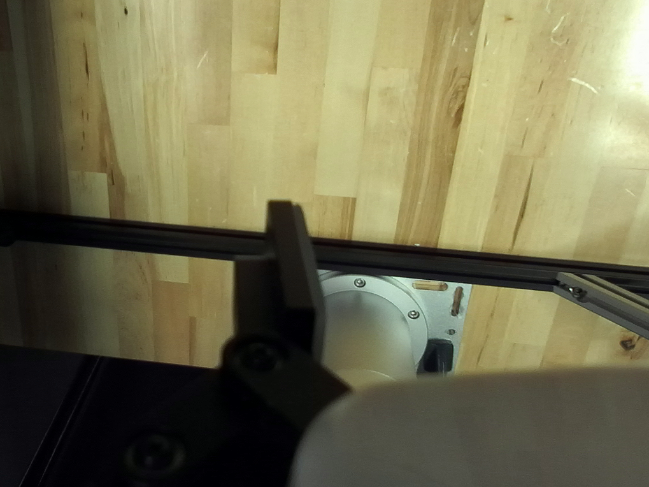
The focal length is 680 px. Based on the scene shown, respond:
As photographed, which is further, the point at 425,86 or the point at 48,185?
the point at 48,185

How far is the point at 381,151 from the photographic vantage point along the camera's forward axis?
54.5cm

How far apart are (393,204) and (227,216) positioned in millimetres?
139

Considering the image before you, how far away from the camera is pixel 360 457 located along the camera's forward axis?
7.2cm

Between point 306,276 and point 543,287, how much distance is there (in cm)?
49.5

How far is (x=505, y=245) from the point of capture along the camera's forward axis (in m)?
0.58

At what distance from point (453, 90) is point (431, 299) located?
182mm

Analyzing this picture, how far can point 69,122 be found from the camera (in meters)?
0.54

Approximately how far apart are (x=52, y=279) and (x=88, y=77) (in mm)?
205

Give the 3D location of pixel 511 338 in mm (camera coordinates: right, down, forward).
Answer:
(160, 82, 628)

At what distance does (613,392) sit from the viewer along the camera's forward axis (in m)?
0.08

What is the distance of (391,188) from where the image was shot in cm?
56.1

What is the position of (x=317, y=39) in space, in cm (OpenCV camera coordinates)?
(-0.6, -15.1, 50.2)

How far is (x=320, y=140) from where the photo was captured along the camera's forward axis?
21.31 inches

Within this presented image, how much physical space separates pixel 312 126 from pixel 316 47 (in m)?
0.06

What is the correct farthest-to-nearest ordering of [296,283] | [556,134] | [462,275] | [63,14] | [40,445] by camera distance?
[40,445] > [462,275] > [556,134] > [63,14] > [296,283]

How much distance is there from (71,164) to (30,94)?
0.07 m

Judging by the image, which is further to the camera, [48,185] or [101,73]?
[48,185]

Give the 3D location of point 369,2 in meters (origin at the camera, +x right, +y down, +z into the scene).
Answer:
(0.030, -0.172, 0.490)

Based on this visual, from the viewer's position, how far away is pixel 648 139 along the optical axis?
53.8 cm

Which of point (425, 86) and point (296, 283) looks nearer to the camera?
point (296, 283)

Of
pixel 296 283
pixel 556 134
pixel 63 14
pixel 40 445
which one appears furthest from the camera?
pixel 40 445

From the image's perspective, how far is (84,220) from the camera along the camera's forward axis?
0.58m
